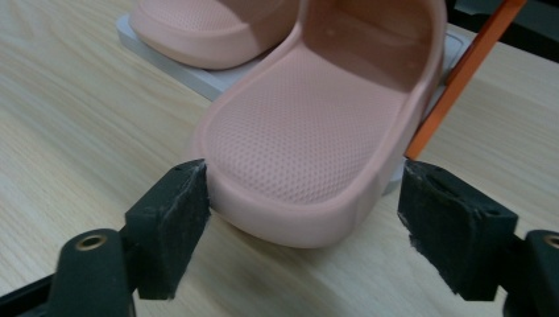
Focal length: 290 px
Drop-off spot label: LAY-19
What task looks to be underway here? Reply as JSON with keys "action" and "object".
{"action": "gripping or positioning", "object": "pink clog-style shoe"}

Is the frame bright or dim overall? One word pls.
Dim

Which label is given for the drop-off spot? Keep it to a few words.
LAY-19

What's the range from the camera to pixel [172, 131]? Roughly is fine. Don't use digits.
seven inches

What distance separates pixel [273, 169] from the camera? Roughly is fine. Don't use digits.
five inches

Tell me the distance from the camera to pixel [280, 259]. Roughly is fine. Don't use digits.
five inches

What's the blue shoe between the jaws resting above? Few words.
It's pink, not blue; above a wood-grain surface.

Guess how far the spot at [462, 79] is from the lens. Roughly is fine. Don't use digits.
six inches

